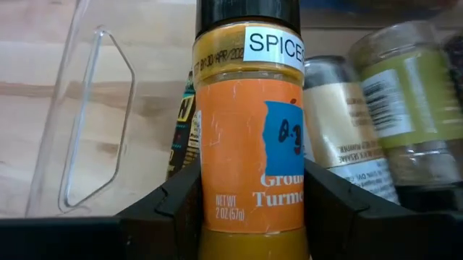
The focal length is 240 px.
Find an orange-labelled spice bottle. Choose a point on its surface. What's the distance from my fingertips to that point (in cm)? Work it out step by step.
Where the fingertips would meet: at (252, 169), depth ≈ 10.9 cm
Orange-labelled spice bottle: at (249, 137), depth ≈ 7.5 cm
Ahead = object depth - fingertip depth = 7.5 - 10.9 = -3.4 cm
Right of the fingertips ≈ -0.4 cm
Down from the fingertips ≈ -1.6 cm
Total distance = √(ahead² + right² + down²) = √((-3.4)² + (-0.4)² + (-1.6)²) = 3.8 cm
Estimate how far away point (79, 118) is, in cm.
21.0
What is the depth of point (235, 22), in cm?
8.2
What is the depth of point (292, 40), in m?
0.085
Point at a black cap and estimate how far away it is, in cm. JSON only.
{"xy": [248, 13], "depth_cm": 8.2}
